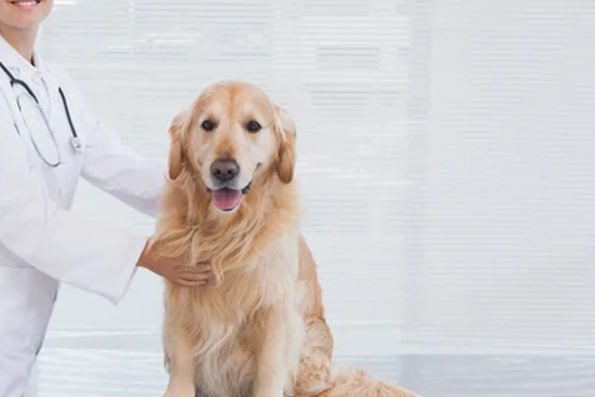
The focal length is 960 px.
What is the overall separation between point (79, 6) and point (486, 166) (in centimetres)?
167

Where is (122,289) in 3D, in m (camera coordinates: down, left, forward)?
(0.16, 0.32, 1.71)

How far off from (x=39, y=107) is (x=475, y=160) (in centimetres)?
218

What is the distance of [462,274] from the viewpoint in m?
3.74

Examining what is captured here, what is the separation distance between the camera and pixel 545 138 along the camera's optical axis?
3750mm

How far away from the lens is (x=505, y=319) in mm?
3771

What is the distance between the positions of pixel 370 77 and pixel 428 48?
0.25 meters

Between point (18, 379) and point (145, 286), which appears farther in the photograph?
point (145, 286)

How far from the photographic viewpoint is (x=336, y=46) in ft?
12.0

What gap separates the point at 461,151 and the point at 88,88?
4.75 feet

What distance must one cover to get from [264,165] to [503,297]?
7.74ft

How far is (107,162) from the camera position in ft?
7.10

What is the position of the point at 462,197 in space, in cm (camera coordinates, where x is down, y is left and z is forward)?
(0, -63, 372)

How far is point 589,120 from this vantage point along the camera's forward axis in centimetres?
377

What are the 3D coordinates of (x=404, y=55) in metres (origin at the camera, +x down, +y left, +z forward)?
(-0.55, -0.41, 3.68)

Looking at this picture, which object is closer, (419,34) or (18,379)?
(18,379)

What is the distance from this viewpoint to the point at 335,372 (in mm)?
1772

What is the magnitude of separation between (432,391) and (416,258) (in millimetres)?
1892

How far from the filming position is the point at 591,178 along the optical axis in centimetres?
379

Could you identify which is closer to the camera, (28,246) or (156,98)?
(28,246)

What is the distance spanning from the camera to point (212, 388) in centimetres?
169
